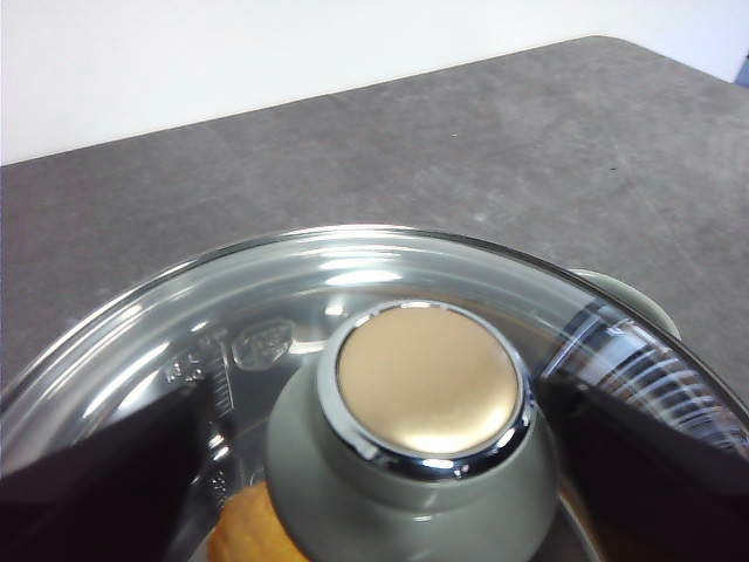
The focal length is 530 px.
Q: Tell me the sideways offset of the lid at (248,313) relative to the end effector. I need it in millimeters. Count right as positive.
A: -55
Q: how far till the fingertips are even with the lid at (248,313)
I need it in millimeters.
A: 83
